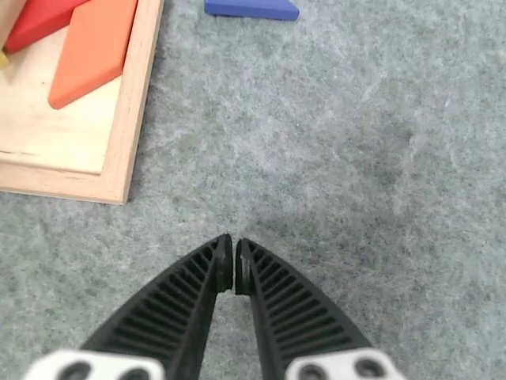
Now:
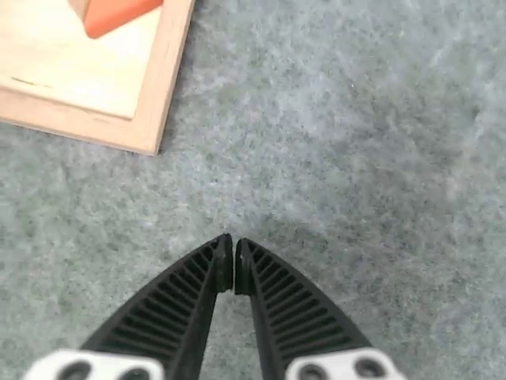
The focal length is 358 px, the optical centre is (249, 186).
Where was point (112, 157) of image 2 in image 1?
[86, 210]
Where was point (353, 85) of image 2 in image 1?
[298, 124]
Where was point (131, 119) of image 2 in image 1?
[100, 174]
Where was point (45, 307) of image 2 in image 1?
[29, 358]
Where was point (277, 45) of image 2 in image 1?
[227, 97]
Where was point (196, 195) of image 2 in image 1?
[166, 236]
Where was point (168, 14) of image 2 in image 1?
[128, 81]
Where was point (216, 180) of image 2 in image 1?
[183, 221]
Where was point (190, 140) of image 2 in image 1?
[157, 187]
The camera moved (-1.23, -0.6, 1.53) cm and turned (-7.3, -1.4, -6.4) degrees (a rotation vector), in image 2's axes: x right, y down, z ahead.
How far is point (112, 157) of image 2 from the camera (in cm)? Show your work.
Match in image 1: (86, 210)
Lens distortion: small
With the camera's turn undone = (86, 210) rotated by (7.3, 1.4, 6.4) degrees = (97, 147)
Shift in x = 97 - 112 = -15 px
Pixels from centre = 97 - 249 = -152 px
Depth = (focal length * move right - pixels from centre * move ahead) / shift = (358 * (-1.23) - (-152) * 1.53) / (-15) = (-440.34 - (-232.56)) / (-15) = -207.78 / (-15) = 13.9 cm
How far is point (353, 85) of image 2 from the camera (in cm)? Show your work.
Match in image 1: (298, 124)
Lens distortion: small
With the camera's turn undone = (298, 124) rotated by (7.3, 1.4, 6.4) degrees = (318, 82)
Shift in x = 318 - 353 = -35 px
Pixels from centre = 318 - 249 = 69 px
Depth = (focal length * move right - pixels from centre * move ahead) / shift = (358 * (-1.23) - 69 * 1.53) / (-35) = (-440.34 - 105.57) / (-35) = -545.91 / (-35) = 15.6 cm
